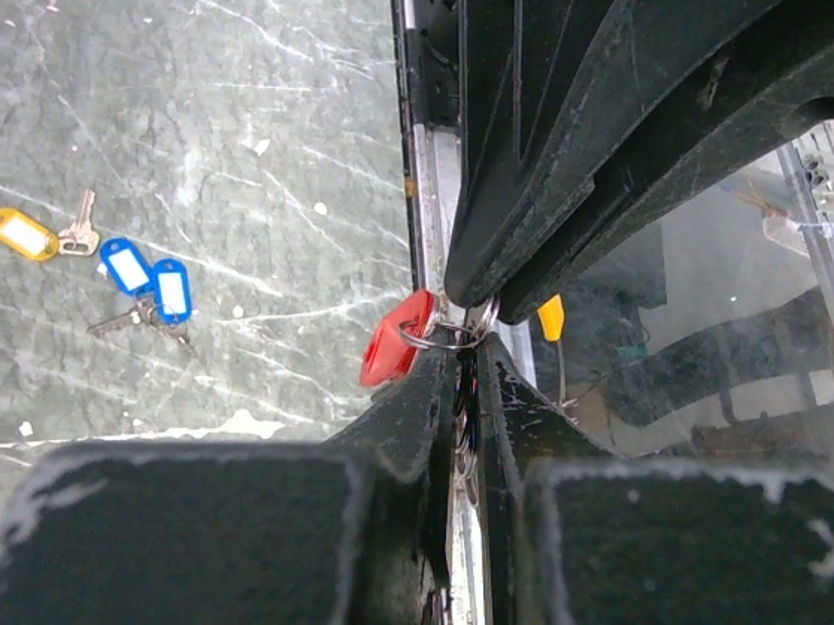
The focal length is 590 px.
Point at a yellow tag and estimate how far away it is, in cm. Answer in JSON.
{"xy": [552, 325], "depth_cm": 23.0}
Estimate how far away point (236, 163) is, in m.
0.467
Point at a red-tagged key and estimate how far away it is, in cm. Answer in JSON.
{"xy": [393, 360], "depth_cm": 14.2}
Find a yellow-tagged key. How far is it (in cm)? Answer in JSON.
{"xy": [27, 233], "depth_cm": 39.3}
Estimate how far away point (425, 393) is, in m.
0.096
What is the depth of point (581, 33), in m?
0.109
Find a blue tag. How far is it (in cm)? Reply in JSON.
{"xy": [121, 255], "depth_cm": 40.9}
